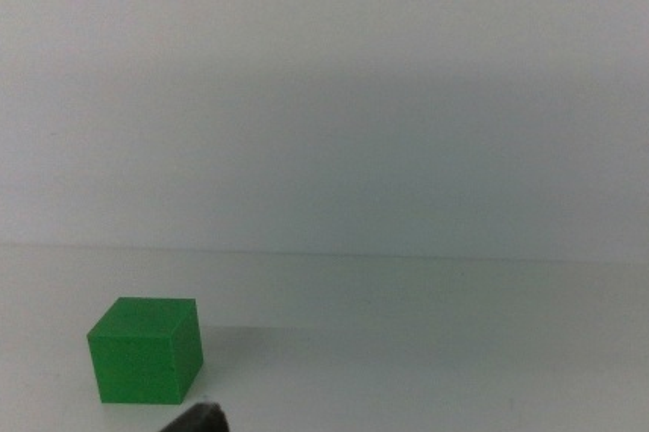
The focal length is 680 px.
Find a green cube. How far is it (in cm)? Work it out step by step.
Pixel: (143, 338)
Edge pixels: (89, 349), (200, 351)
Apparent span = sqrt((200 - 89)**2 + (351 - 349)**2) = 111 px
Physical span ~ 6.9 cm
Depth = focal length * physical span / apparent span = 680 * 6.9 / 111 = 42.3 cm
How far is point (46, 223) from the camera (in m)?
0.65
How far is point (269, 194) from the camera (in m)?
0.63
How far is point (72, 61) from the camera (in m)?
0.58
